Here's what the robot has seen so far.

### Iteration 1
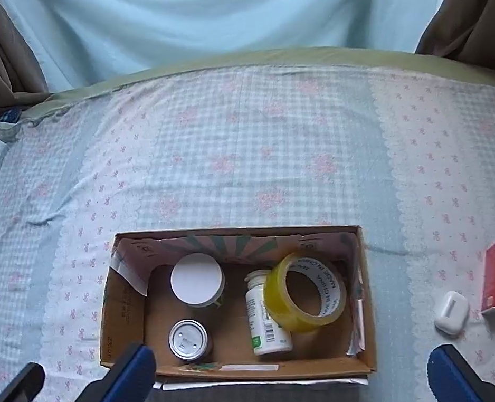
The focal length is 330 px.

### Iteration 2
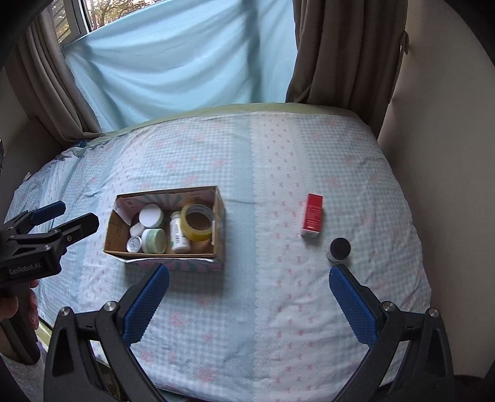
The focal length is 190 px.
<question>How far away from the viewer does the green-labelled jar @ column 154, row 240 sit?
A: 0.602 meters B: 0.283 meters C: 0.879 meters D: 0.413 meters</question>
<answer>D</answer>
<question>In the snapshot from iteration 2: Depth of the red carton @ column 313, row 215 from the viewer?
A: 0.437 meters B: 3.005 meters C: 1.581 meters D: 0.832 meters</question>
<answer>A</answer>
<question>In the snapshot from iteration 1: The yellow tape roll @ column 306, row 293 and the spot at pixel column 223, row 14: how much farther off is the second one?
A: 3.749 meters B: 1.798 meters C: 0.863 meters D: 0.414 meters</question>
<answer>D</answer>
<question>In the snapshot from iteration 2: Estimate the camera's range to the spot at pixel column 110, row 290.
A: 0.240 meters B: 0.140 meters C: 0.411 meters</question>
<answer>C</answer>
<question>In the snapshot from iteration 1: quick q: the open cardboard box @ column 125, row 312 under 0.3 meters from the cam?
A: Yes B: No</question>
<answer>B</answer>
